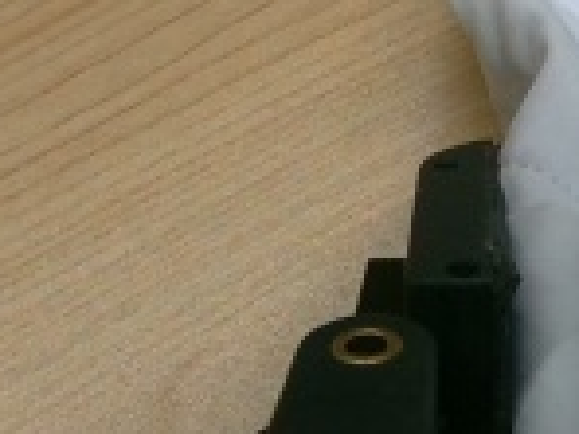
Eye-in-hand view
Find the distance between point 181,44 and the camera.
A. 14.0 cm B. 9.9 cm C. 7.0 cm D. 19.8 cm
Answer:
A. 14.0 cm
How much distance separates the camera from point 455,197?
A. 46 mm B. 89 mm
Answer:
B. 89 mm
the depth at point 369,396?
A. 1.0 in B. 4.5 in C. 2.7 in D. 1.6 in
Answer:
C. 2.7 in
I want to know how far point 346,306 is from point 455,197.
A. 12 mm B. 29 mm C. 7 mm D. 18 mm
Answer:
B. 29 mm
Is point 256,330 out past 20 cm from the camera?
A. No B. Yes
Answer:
A. No
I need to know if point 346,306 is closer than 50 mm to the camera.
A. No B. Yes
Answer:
A. No
